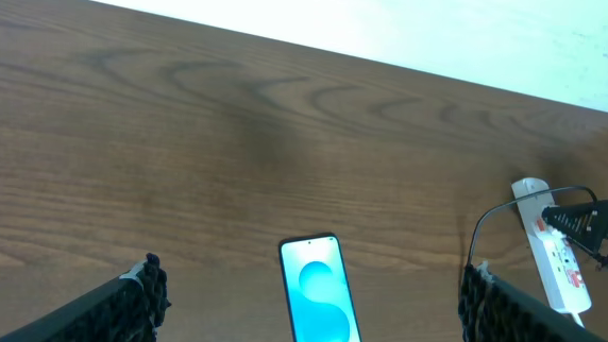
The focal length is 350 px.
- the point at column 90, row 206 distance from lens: 14.6 in
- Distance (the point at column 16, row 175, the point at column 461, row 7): 23.8 in
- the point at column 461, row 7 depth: 19.8 in
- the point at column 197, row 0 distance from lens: 18.9 in
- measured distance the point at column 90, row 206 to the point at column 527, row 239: 24.0 in
